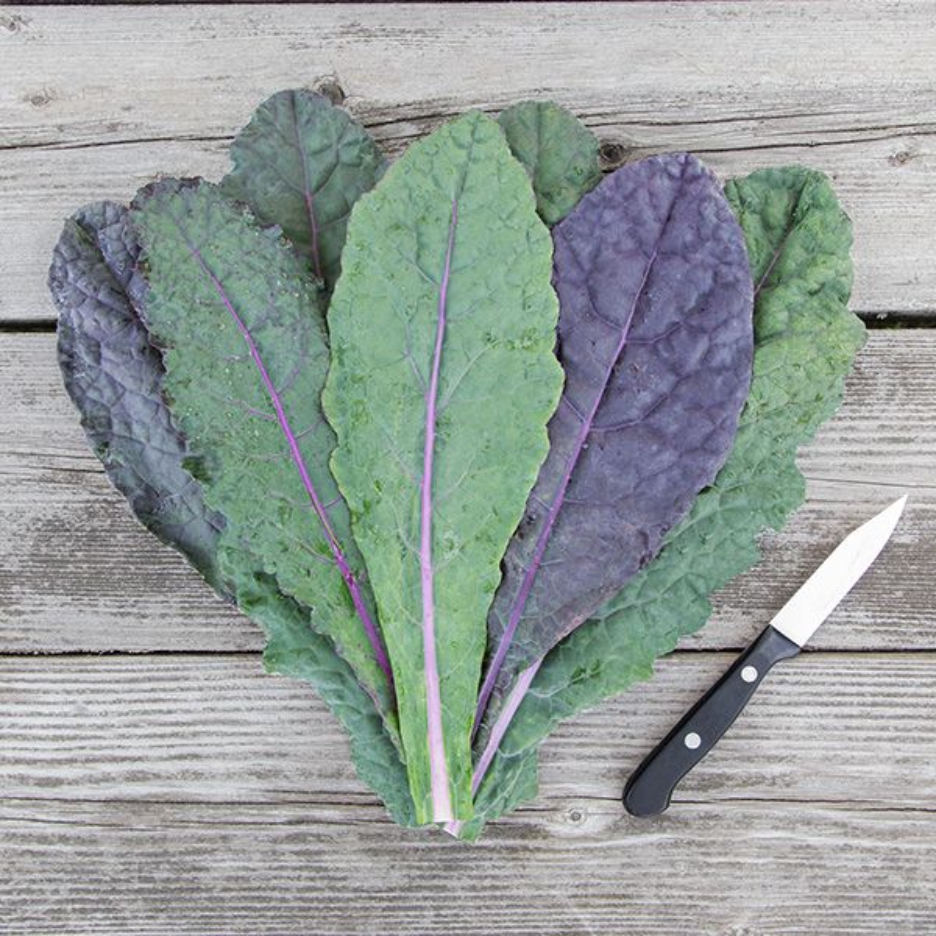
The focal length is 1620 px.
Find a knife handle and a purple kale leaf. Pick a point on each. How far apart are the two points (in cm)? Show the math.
Knife handle: at (704, 726), depth ≈ 72.8 cm
Purple kale leaf: at (627, 403), depth ≈ 66.7 cm
Offset across the image ≈ 14.9 cm
Depth offset = 72.8 - 66.7 = 6.1 cm
Straight-line distance = √(offset across the image² + depth offset²) = √(14.9² + 6.1²) = 16.1 cm
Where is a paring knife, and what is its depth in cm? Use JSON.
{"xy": [758, 665], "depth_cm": 72.8}
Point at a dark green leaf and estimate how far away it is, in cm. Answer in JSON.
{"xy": [256, 407], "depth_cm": 66.3}
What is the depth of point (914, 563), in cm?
75.3
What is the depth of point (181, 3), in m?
0.758
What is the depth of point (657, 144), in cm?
75.4
